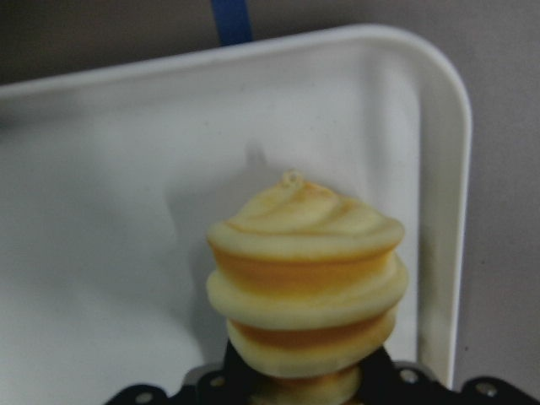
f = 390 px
What is the depth value of pixel x=69, y=267?
1) 28.5 cm
2) 15.0 cm
2) 15.0 cm
From where the camera is, is pixel x=499, y=308 the more distant one compared to pixel x=288, y=197?
1) Yes
2) No
1) Yes
In this picture, how far from the camera is pixel x=232, y=299?
1) 2.2 cm
2) 6.9 cm
3) 12.3 cm
4) 3.9 cm
3) 12.3 cm
Estimate how far from the lens pixel x=55, y=227 is.
1) 25.9 cm
2) 14.2 cm
2) 14.2 cm
